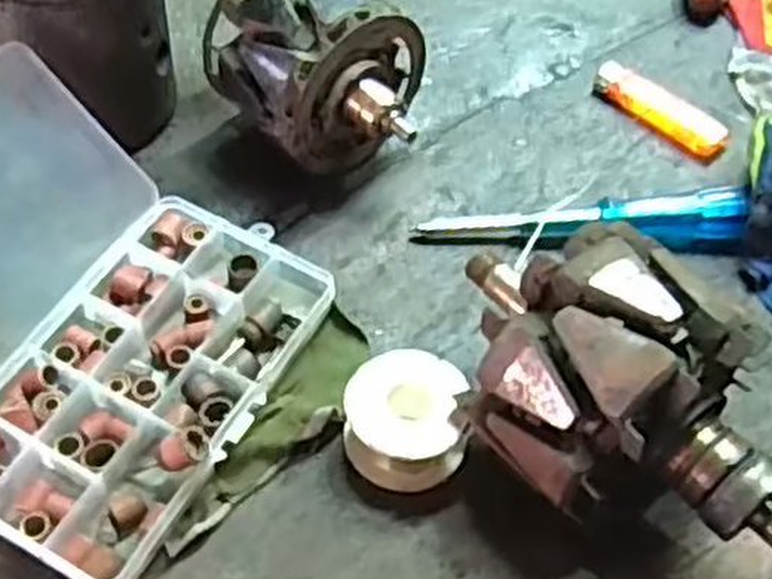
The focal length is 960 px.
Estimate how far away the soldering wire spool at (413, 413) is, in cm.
41.4
